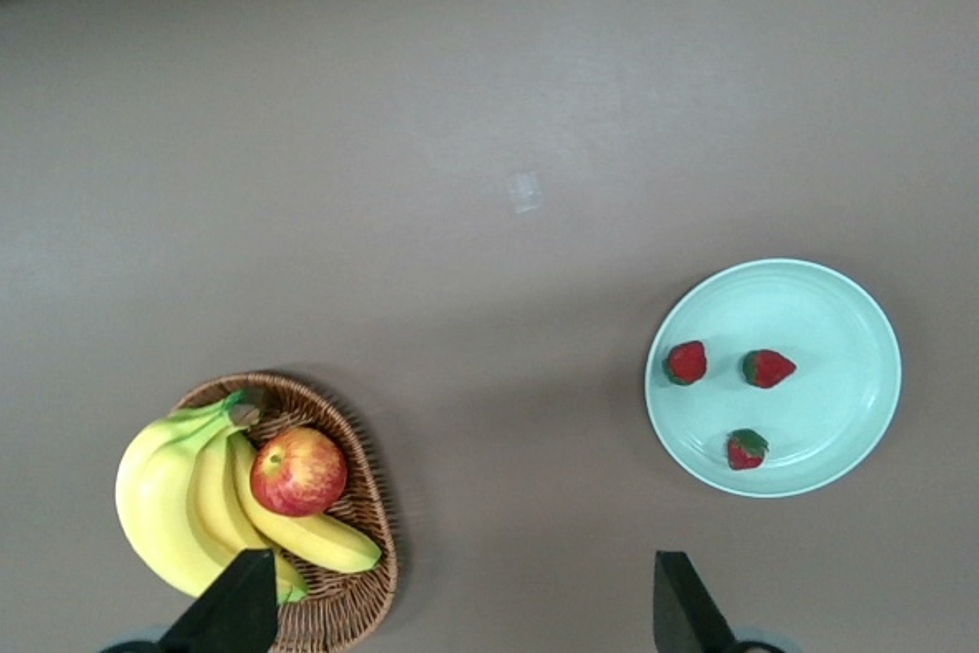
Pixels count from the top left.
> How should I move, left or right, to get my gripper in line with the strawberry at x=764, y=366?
right
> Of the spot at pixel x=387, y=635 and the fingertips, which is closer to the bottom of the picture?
the spot at pixel x=387, y=635
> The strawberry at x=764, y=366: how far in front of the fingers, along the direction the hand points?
0.34m
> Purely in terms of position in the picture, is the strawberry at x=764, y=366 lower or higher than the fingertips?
higher
